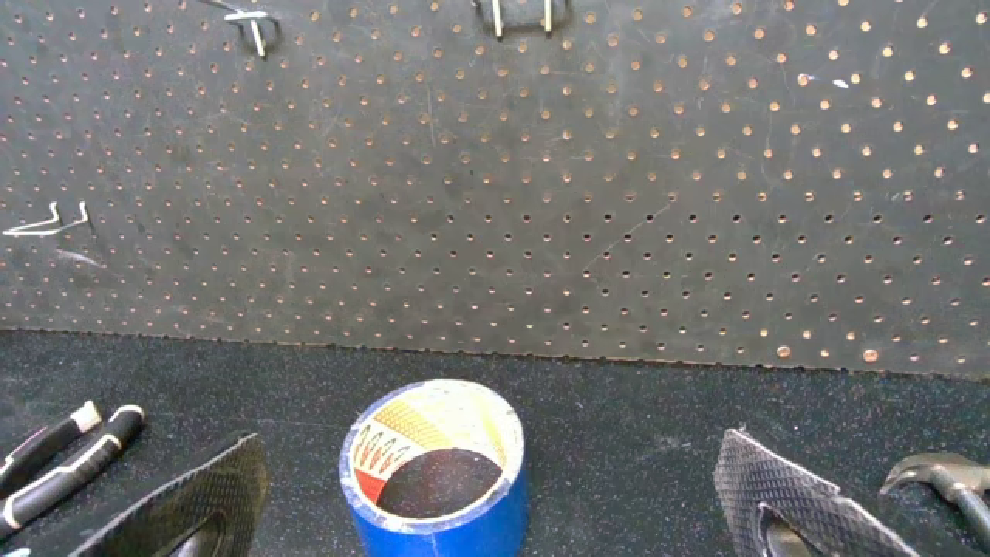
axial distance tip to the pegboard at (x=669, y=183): 9.1 inches.
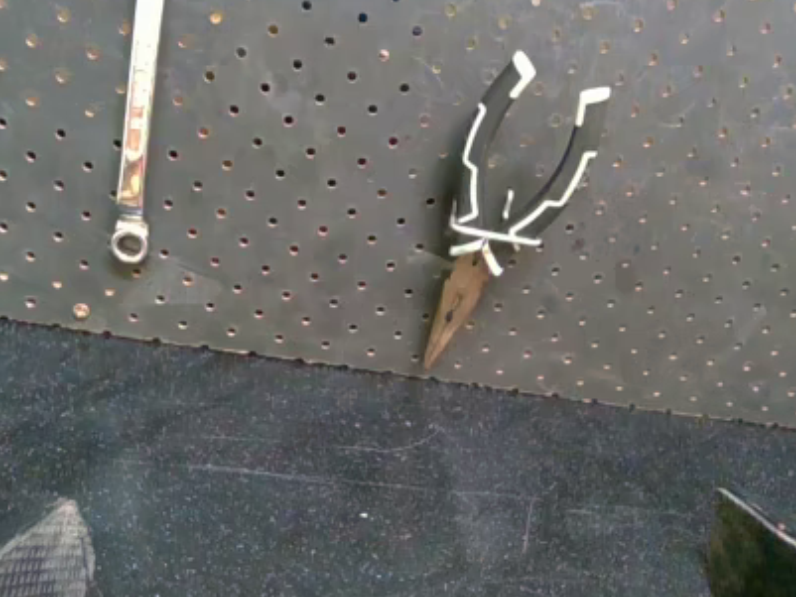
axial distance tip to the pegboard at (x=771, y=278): 11.0 inches.
